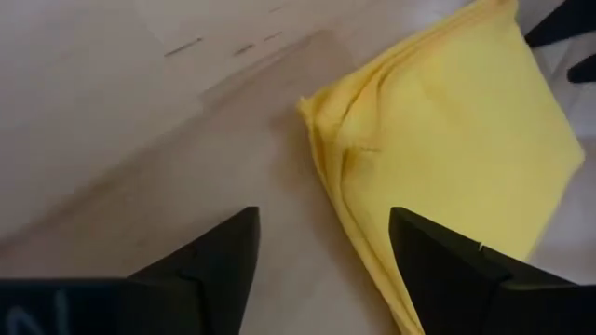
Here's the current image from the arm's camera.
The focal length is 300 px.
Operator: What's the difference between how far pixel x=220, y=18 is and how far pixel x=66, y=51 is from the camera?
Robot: 2 centimetres
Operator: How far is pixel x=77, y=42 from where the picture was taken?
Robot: 7 centimetres
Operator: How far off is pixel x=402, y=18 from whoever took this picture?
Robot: 14 centimetres
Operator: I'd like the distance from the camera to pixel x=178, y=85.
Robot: 9 centimetres
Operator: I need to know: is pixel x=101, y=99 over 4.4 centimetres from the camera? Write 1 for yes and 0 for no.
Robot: 1
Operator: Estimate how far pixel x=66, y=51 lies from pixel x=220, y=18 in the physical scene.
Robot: 4 centimetres
